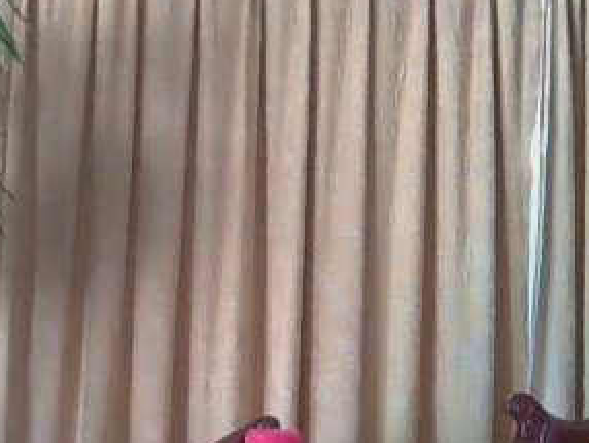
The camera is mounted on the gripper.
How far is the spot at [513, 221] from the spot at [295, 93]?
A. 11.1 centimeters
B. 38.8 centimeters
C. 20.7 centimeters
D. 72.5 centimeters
D.

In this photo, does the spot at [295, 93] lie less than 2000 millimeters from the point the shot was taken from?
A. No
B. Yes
A.

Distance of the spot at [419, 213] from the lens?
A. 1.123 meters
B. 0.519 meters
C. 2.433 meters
C.

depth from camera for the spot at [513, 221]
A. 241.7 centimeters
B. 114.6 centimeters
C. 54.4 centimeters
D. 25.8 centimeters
A.

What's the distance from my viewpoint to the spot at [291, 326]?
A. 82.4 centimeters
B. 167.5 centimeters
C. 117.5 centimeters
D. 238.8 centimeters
D.

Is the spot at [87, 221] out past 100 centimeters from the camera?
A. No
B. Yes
B.

